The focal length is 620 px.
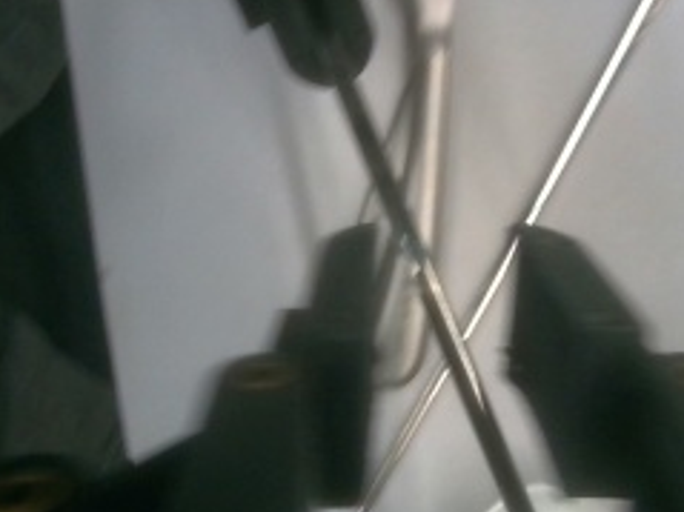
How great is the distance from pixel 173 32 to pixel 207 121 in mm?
35

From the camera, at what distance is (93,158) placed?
21.4cm

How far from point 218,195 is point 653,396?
16.7 centimetres

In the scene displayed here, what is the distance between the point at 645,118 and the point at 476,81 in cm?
5.7

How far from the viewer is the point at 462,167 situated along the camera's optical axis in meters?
0.202

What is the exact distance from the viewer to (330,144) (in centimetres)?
20.7

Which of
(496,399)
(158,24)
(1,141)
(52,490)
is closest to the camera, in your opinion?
(52,490)

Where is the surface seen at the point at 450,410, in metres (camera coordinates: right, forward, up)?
(0.034, 0.194, -0.048)

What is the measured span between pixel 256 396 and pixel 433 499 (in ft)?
0.472

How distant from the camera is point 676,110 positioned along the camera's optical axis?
197 mm

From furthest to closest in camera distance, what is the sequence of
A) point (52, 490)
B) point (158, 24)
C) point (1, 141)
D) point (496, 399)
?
point (1, 141)
point (158, 24)
point (496, 399)
point (52, 490)

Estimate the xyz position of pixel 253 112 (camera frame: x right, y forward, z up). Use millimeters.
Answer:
(-29, 210, 48)

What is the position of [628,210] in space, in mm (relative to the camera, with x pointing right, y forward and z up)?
(93, 195, 15)

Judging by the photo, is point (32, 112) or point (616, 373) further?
point (32, 112)

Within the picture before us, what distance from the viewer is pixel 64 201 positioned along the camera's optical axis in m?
0.270

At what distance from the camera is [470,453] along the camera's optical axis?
19.3 cm

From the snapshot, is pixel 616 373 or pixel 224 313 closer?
pixel 616 373

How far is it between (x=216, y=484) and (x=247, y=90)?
174 millimetres

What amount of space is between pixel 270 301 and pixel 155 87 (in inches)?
3.29

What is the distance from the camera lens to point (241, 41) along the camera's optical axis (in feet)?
0.701

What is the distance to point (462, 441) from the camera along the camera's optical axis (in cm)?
19.3

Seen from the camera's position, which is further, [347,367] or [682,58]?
[682,58]

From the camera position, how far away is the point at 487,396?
0.632ft
